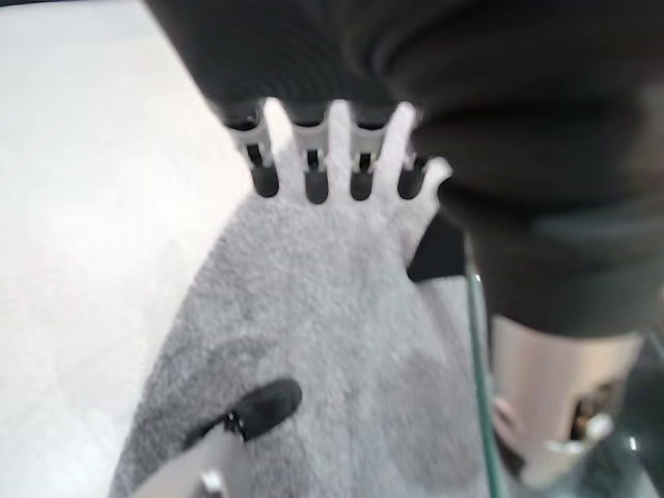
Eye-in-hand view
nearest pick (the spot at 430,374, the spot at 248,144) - the spot at 248,144
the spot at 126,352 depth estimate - 54.7 centimeters
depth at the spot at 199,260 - 62.8 centimeters
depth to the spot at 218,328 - 59.0 centimeters
